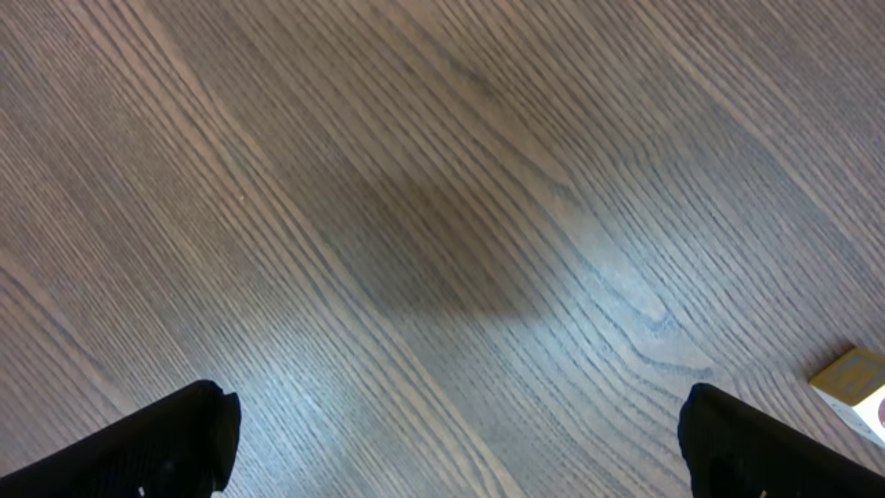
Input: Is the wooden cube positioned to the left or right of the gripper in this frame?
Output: right
